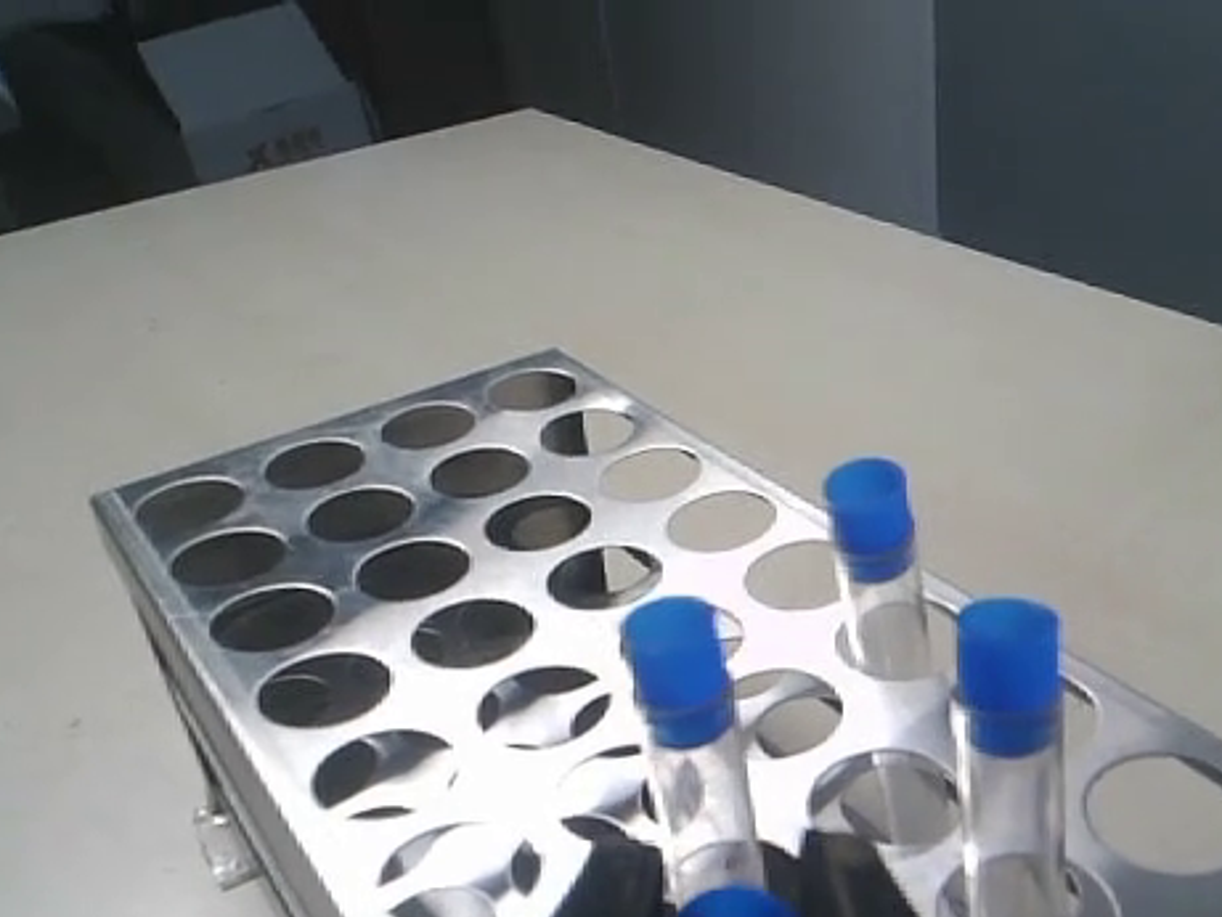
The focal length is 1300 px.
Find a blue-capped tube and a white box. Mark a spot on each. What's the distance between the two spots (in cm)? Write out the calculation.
Blue-capped tube: at (1011, 637), depth ≈ 14.4 cm
White box: at (255, 91), depth ≈ 146.7 cm
Gap across the image ≈ 79.1 cm
Depth gap = 146.7 − 14.4 = 132.3 cm
Total distance = √(gap across the image² + depth gap²) = √(79.1² + 132.3²) = 154.1 cm
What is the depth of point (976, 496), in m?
0.41
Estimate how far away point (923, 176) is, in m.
1.11
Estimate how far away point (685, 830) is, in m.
0.16
